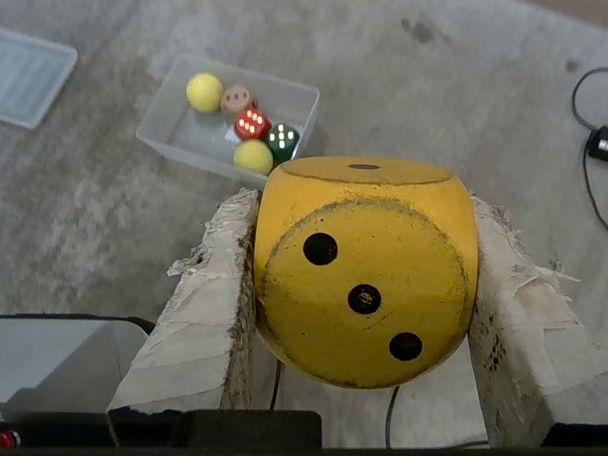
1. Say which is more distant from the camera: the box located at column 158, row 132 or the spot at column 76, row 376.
My answer is the box located at column 158, row 132.
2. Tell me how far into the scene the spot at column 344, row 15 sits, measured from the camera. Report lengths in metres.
It's about 0.85 m away.
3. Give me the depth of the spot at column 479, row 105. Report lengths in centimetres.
76 cm from the camera.
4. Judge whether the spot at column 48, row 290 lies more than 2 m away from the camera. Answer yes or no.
no
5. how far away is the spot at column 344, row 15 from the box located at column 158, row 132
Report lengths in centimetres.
Best guess: 43 cm.
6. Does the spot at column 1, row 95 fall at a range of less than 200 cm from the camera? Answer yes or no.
yes
